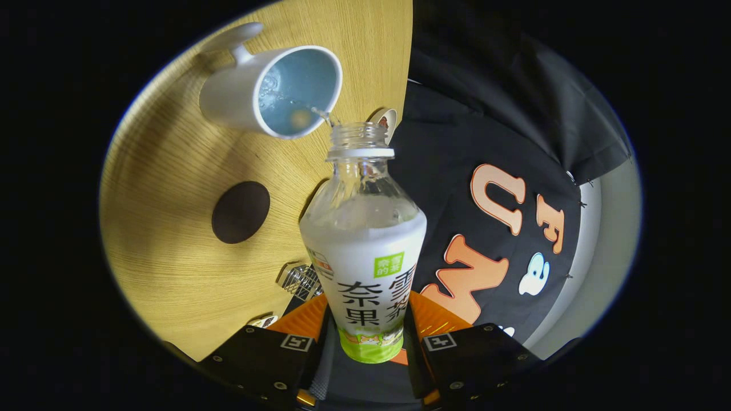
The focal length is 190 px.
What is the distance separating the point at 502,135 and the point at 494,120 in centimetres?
9.4

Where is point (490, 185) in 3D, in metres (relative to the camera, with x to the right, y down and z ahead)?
(0.456, -0.121, 0.599)

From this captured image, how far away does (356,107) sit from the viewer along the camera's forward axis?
1.193 feet

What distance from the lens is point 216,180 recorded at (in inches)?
5.68

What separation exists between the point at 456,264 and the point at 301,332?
0.54m

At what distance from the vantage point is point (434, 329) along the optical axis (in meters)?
0.08

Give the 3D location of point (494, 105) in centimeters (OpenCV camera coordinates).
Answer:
(54.8, -54.8, 55.2)

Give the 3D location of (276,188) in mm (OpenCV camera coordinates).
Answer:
(-139, -41, 249)

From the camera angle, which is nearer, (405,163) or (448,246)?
(448,246)

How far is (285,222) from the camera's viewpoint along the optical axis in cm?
32.3

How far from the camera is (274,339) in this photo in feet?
0.20

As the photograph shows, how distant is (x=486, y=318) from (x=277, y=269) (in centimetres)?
70.7

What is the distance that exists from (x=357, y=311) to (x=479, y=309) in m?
0.63

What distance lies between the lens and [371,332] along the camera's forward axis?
0.10 meters

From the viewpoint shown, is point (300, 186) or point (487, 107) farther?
point (487, 107)

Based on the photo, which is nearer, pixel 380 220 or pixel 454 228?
pixel 380 220

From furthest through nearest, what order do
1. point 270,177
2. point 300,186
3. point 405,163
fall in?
point 405,163, point 300,186, point 270,177

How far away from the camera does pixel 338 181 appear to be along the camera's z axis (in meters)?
0.08

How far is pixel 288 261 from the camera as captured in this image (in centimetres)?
39.9

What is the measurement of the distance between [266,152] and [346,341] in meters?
0.24

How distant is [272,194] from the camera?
25.0 cm

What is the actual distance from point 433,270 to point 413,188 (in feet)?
1.01

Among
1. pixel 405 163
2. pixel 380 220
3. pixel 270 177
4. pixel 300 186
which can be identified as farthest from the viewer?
pixel 405 163
